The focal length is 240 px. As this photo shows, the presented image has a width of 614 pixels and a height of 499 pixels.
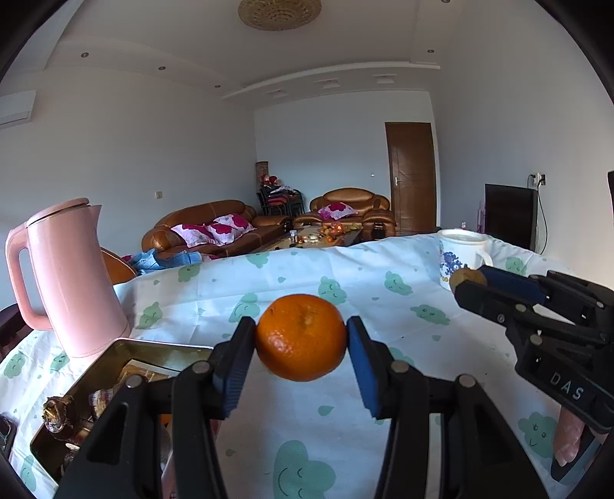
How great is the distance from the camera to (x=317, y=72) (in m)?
2.771

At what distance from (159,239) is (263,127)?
3381 mm

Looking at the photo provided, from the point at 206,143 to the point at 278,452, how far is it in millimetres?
3890

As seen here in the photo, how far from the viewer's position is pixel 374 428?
150 mm

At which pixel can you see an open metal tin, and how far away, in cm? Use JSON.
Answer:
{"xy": [115, 357], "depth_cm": 19.9}

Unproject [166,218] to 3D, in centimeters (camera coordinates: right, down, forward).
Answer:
(-159.2, -52.4, 243.8)

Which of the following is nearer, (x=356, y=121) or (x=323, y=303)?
(x=323, y=303)

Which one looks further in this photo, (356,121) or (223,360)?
(356,121)

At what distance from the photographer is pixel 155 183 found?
93.28 inches

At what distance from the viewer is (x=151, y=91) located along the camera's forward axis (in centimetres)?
196.9

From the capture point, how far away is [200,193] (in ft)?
10.267

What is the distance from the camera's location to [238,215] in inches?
126.27

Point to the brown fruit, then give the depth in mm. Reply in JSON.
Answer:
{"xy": [466, 277], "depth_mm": 125}

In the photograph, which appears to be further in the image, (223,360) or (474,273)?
(474,273)

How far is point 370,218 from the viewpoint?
3247 mm

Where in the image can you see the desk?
(422, 365)

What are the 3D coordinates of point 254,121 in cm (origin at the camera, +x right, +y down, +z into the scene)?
(-97.9, -297.6, 426.0)

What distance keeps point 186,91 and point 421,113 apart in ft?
13.096

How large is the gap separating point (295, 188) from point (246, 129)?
1.586 m

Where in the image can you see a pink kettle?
(73, 276)

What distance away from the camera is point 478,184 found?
2.128 metres
